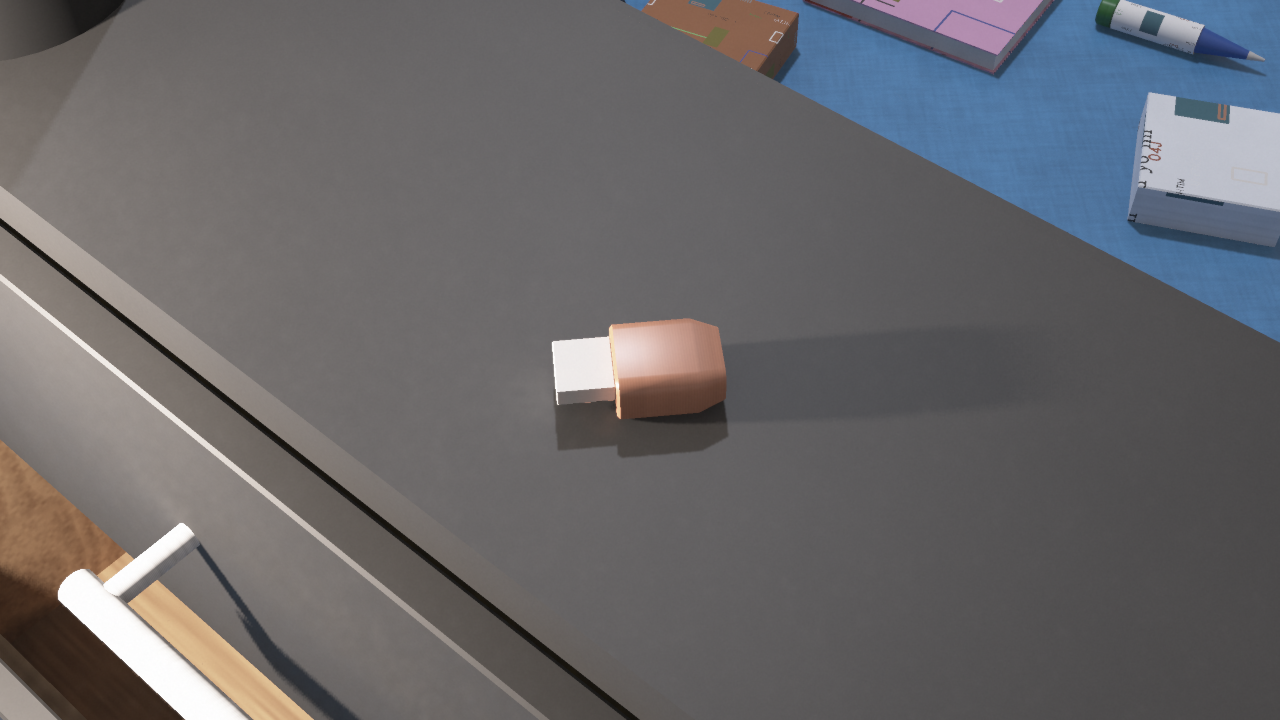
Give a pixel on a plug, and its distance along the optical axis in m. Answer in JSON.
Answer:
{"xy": [644, 368], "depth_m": 0.323}

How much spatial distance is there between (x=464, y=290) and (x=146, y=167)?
0.094 metres

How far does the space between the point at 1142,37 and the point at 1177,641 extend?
70.4 centimetres

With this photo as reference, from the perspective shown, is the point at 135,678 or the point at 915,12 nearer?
the point at 135,678

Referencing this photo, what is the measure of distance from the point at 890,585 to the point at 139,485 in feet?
0.729

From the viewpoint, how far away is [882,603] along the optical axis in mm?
299

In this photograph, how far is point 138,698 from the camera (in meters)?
0.626

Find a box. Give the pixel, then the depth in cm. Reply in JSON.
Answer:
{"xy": [1207, 169], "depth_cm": 81.1}

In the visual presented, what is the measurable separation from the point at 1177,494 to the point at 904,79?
622 millimetres

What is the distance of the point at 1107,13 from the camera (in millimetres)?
920

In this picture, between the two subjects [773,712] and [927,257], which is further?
[927,257]

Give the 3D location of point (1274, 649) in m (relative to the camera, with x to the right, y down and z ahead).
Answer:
(0.121, 0.055, 0.291)

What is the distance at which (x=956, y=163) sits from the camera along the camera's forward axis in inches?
33.69

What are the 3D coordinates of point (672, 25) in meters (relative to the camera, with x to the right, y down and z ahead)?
(0.019, -0.197, 0.899)

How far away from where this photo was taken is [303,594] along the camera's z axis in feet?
1.220

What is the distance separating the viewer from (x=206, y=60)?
0.411 meters

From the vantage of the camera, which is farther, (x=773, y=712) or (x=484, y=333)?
(x=484, y=333)

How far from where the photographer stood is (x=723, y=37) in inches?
35.08

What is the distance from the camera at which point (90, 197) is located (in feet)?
1.236
